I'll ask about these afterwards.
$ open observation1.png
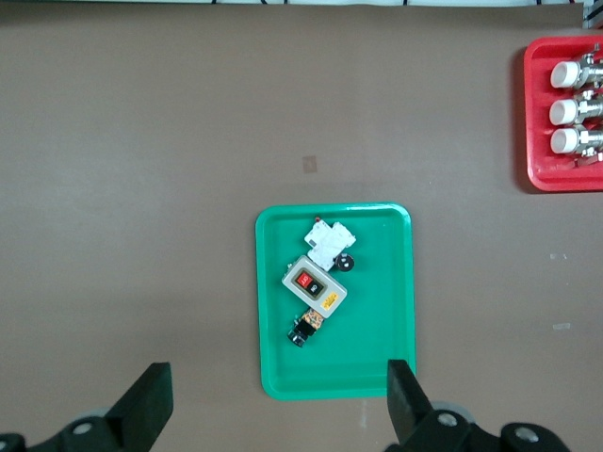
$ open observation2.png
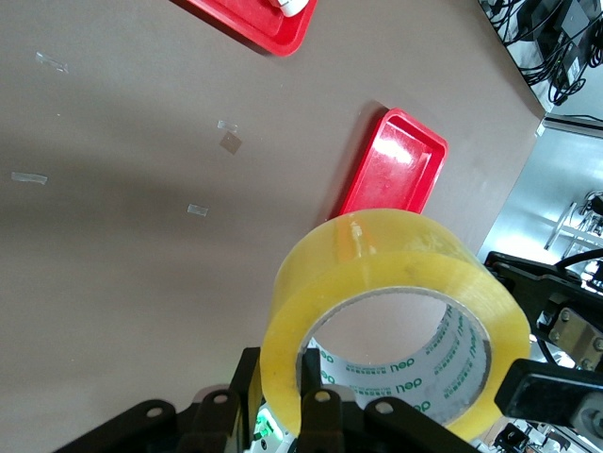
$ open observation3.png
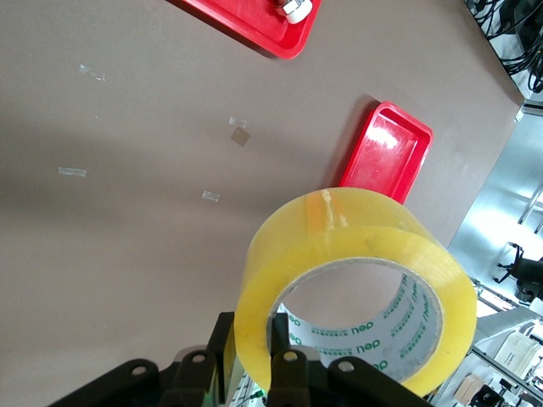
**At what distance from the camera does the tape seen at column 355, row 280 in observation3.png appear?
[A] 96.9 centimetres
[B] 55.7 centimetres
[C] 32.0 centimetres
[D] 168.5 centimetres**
A

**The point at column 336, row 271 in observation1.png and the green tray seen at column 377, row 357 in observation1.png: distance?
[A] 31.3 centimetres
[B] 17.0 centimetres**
B

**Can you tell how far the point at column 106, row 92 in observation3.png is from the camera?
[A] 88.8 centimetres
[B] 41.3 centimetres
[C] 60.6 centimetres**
B

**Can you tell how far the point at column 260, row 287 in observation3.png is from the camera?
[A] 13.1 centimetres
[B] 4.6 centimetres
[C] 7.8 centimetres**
A

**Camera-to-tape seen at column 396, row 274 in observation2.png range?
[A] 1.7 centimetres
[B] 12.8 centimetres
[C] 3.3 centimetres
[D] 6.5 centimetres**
B

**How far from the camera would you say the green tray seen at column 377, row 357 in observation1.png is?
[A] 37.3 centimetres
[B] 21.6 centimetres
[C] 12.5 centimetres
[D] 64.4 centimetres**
D

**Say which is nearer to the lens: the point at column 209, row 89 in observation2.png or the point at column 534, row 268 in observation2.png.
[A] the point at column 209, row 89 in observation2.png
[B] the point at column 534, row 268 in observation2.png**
B

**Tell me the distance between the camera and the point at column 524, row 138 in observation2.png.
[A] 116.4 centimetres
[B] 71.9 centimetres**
A

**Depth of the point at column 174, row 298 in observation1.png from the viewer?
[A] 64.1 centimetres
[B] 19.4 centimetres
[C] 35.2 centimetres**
A

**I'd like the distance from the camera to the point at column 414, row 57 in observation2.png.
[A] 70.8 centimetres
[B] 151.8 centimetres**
A

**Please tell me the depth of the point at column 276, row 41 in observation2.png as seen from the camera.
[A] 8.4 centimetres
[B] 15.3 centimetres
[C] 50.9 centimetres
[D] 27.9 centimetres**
C

